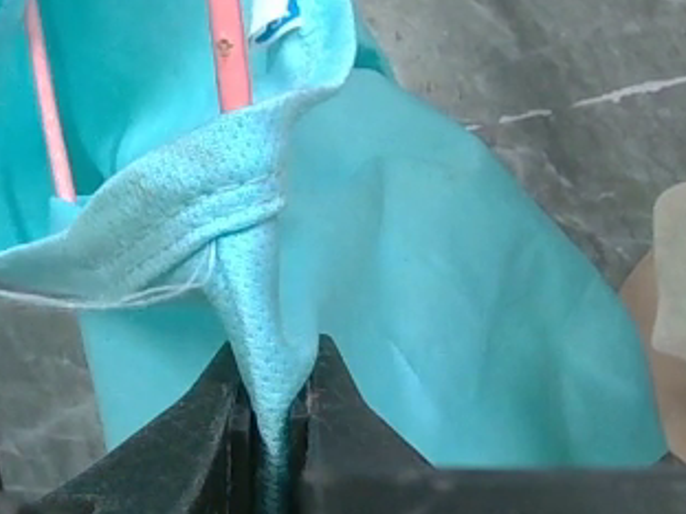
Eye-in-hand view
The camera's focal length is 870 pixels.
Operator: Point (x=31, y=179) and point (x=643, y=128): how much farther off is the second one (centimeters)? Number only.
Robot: 27.1
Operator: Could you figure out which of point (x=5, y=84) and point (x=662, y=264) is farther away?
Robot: point (x=662, y=264)
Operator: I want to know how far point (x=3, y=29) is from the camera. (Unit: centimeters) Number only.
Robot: 19.1
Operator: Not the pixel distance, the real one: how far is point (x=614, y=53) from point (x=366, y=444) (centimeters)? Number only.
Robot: 44.6
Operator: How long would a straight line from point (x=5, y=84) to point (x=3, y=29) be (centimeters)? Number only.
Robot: 1.3
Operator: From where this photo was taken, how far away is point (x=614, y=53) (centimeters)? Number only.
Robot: 49.0
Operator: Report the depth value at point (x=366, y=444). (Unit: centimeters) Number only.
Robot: 9.2
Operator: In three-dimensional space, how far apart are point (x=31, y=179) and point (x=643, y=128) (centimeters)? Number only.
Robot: 36.8
